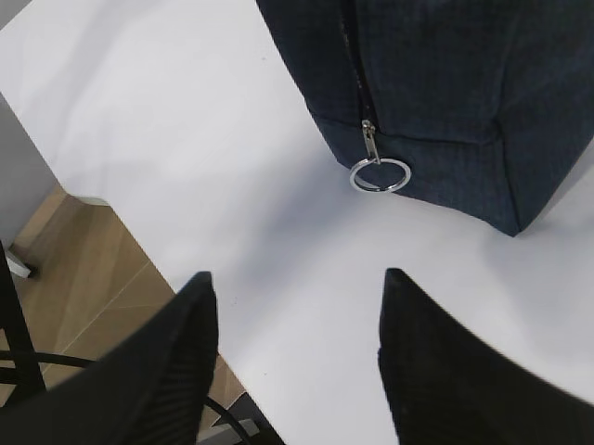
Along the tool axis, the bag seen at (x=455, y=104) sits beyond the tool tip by 6.9 cm.
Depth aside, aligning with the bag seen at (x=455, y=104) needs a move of 6.1 cm to the right and 3.7 cm up.
